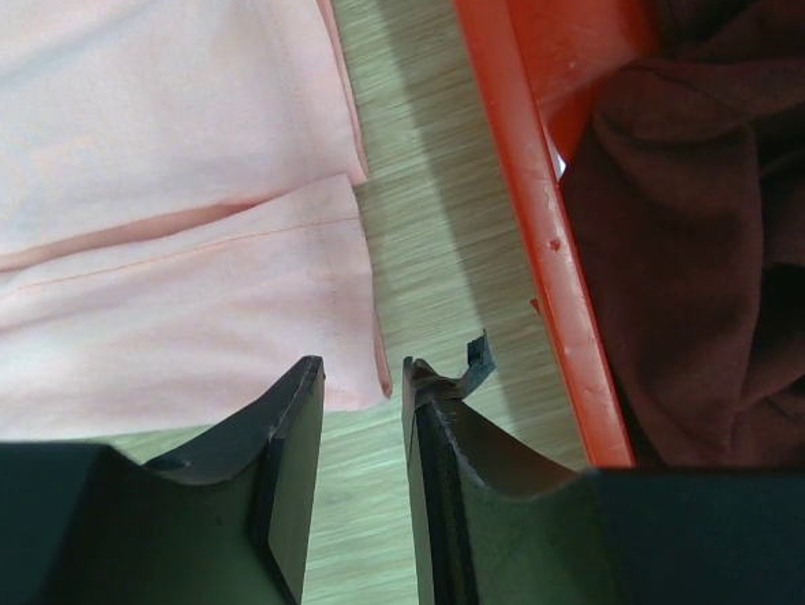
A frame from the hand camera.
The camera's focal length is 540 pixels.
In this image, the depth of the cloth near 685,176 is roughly 17.4cm.
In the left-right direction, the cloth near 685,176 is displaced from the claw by 10.6cm right.
